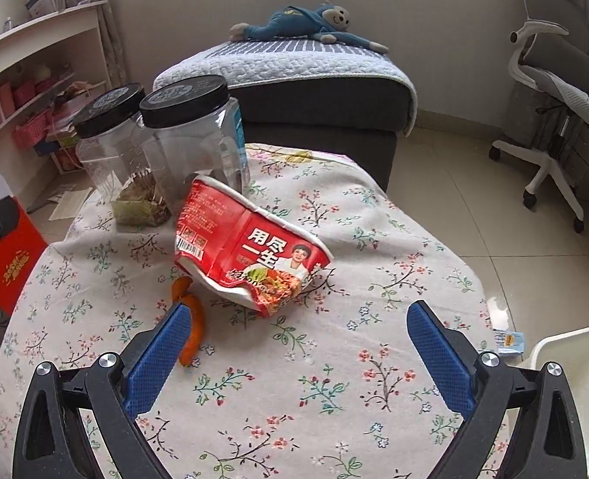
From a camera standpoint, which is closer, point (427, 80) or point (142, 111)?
point (142, 111)

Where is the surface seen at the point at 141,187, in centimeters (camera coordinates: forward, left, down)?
(27.6, 18.3, -6.1)

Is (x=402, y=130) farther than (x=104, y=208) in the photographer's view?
Yes

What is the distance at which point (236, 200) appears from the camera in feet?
0.784

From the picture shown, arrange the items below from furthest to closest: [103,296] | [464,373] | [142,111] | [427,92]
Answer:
[427,92]
[103,296]
[142,111]
[464,373]

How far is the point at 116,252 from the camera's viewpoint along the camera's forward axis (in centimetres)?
27.4

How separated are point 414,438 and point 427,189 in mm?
756

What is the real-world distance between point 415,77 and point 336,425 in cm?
120.8

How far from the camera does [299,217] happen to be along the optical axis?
31.0 cm

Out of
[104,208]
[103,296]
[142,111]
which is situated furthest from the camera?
[104,208]

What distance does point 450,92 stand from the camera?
91.2 centimetres

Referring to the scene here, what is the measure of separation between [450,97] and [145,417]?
54.48 inches

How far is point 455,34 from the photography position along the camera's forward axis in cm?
69.8

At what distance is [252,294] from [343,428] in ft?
0.426

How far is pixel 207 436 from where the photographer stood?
160 millimetres

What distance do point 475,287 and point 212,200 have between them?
28.5 cm

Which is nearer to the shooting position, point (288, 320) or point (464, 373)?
point (464, 373)

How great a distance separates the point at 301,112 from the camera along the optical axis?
482 millimetres

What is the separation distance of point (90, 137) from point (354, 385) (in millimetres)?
338

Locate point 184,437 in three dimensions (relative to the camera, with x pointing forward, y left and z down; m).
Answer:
(0.157, 0.089, 0.160)

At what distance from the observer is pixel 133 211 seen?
0.291 m

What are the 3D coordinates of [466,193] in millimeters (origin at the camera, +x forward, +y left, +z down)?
(746, -574, -150)

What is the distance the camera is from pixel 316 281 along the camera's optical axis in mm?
256
